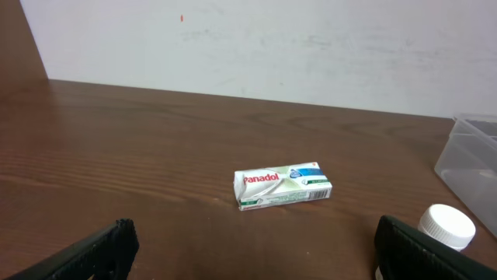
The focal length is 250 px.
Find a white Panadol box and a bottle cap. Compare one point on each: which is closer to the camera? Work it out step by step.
White Panadol box: at (268, 187), depth ≈ 31.7 cm
Bottle cap: at (446, 224), depth ≈ 17.6 cm
Depths: 17.6 < 31.7
Closer: bottle cap
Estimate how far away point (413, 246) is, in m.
0.07
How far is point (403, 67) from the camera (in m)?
0.54
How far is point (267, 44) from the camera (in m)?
0.54
